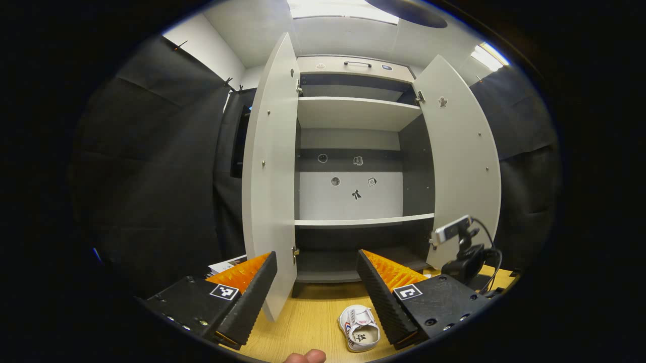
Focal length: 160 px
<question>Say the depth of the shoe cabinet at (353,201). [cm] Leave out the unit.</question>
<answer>72.2</answer>
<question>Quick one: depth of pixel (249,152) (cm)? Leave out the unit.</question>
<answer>19.5</answer>
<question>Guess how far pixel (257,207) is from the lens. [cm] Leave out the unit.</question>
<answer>20.7</answer>
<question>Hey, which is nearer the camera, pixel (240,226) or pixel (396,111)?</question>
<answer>pixel (396,111)</answer>
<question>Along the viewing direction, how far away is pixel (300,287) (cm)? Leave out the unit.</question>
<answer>51.6</answer>
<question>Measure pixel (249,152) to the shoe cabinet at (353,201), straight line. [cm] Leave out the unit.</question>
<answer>59.7</answer>
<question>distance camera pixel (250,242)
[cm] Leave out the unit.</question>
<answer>18.5</answer>
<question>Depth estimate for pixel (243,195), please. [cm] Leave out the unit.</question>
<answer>19.0</answer>
